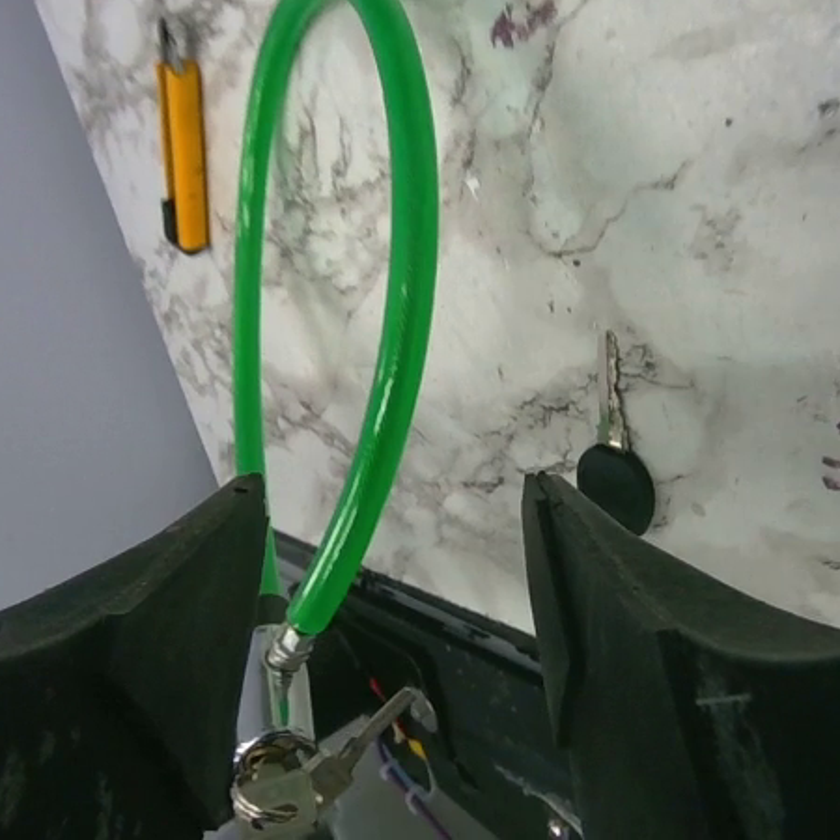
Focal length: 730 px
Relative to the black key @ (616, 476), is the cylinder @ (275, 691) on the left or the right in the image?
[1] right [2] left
2
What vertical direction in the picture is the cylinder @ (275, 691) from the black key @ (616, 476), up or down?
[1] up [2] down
2
